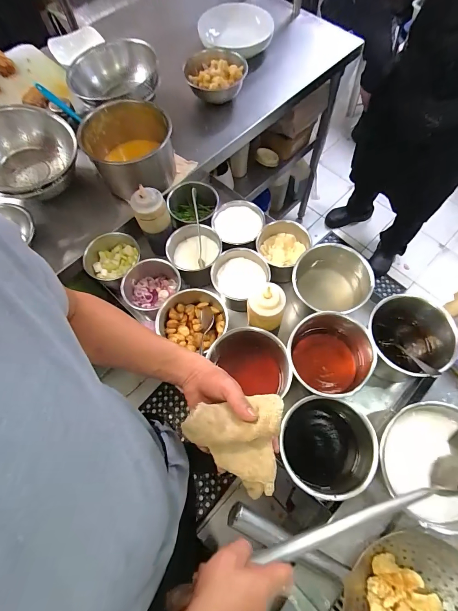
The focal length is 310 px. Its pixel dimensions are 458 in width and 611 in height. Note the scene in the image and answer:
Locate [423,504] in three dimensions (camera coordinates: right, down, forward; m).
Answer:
(0.308, 0.313, 0.466)

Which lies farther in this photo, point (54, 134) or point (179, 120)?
point (179, 120)

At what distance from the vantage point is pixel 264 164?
115.5 centimetres

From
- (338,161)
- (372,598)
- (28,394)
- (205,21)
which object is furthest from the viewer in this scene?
(338,161)

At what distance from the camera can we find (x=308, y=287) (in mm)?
710

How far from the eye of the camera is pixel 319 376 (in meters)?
0.628

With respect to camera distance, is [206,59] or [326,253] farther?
[206,59]

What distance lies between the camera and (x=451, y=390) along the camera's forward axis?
0.590m

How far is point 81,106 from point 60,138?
0.104 m

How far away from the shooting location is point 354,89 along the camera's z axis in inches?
69.95

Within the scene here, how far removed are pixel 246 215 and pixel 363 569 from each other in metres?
0.710

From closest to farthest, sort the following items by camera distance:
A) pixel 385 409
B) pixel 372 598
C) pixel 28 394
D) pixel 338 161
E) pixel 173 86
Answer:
pixel 28 394 < pixel 372 598 < pixel 385 409 < pixel 173 86 < pixel 338 161

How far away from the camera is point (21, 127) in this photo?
29.21 inches

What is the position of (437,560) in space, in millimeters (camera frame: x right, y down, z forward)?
(342, 416, 481)

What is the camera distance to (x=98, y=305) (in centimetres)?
45.0

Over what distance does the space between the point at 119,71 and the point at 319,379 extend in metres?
0.891

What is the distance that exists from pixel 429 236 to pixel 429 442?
4.434 ft

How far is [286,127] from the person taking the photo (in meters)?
1.037

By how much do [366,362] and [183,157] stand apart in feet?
2.122

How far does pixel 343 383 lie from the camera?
609 mm

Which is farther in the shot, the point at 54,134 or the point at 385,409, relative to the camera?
the point at 54,134

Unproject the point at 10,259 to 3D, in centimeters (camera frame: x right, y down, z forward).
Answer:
(-15.2, -3.2, 22.9)

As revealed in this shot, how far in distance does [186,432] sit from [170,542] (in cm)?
25.6
